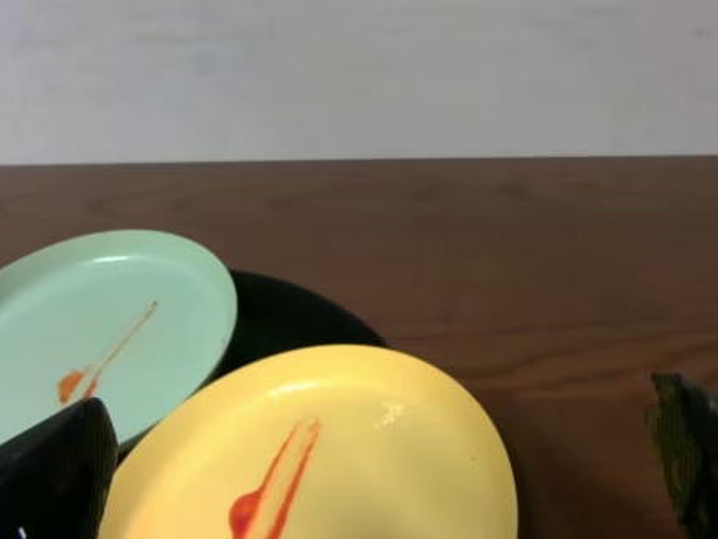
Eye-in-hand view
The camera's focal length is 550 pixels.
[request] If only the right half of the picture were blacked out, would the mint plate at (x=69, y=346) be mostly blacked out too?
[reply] no
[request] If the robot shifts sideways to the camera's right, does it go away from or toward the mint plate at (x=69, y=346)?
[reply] away from
